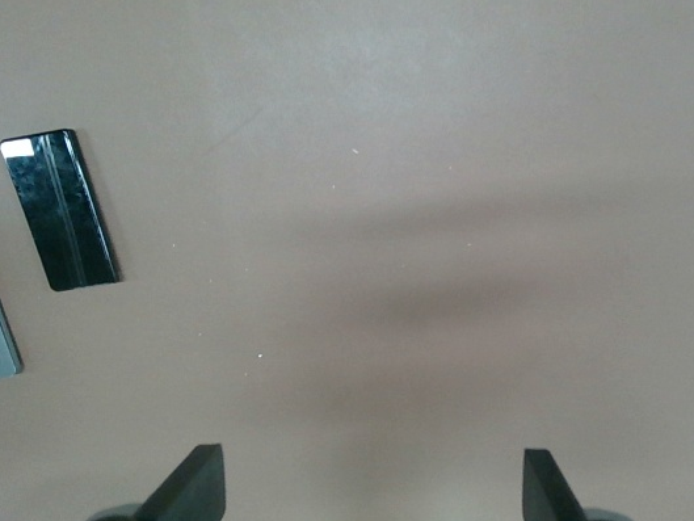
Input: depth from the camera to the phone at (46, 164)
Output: The phone at (46, 164) lies at roughly 50.0 centimeters from the camera.
